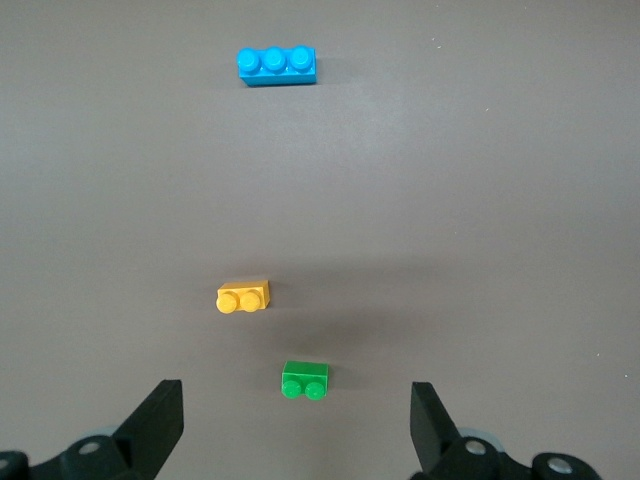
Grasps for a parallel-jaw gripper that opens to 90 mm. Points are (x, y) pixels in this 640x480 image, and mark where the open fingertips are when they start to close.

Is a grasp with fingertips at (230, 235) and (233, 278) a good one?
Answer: No

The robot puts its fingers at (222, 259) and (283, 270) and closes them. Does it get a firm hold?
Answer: No

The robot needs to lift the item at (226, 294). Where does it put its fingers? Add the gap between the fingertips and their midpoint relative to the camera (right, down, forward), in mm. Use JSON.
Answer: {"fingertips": [[215, 286], [275, 297]], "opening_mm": 85, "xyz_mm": [-108, 66, 538]}

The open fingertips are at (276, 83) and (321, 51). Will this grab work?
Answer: No

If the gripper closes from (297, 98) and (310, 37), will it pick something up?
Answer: Yes

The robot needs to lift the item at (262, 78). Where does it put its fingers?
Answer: [[278, 44], [279, 90]]

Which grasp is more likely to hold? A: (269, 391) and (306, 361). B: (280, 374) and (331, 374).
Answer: B

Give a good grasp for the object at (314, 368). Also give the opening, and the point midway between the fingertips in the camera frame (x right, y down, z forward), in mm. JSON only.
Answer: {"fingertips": [[276, 374], [335, 379]], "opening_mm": 85, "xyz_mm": [-25, 190, 554]}

